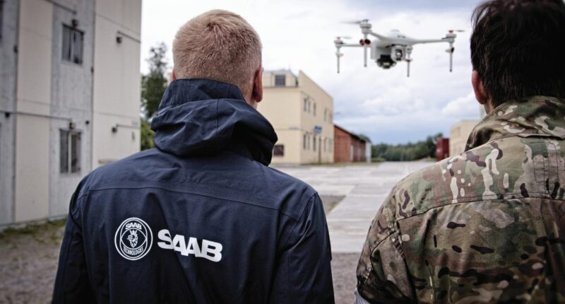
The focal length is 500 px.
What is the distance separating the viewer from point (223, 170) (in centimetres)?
169

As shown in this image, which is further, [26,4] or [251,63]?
[26,4]

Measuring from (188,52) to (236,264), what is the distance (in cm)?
76

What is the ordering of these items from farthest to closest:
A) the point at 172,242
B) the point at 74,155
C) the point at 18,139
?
the point at 74,155 > the point at 18,139 > the point at 172,242

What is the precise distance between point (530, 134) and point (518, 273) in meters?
0.44

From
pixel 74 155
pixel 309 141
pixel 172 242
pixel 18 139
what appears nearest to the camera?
pixel 172 242

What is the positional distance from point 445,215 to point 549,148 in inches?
15.1

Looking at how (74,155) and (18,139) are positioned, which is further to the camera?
(74,155)

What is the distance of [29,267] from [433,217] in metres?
7.52

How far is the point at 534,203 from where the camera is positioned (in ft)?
5.15

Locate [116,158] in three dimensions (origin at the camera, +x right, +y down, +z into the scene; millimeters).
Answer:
(-4818, 195, 14539)

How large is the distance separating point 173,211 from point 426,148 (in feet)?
245

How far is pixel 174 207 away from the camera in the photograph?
166 cm

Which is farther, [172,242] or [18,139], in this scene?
[18,139]

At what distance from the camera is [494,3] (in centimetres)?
169

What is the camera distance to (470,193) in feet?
5.39

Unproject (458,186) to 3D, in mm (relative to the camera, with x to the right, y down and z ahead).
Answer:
(586, 116, 1662)

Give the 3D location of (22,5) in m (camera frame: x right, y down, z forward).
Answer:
(-5.64, -3.17, 10.83)

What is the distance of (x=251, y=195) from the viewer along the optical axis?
1.65 meters

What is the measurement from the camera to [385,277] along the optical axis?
1.73m

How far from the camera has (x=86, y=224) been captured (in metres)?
1.75

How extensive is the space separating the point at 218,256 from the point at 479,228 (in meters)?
0.84

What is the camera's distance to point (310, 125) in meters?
48.9
